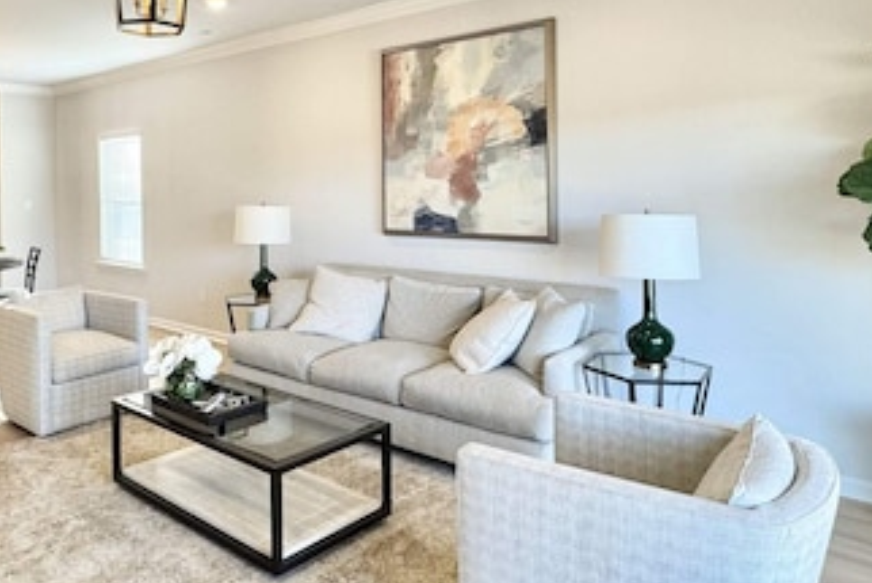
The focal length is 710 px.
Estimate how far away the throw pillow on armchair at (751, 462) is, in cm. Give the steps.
Edge pixels: (768, 420), (702, 498)
True span ~ 25.1 cm
Apparent span = sqrt((768 - 702)**2 + (498 - 420)**2) = 102 px
Distance = focal length * true span / apparent span = 710 * 25.1 / 102 = 174.7 cm
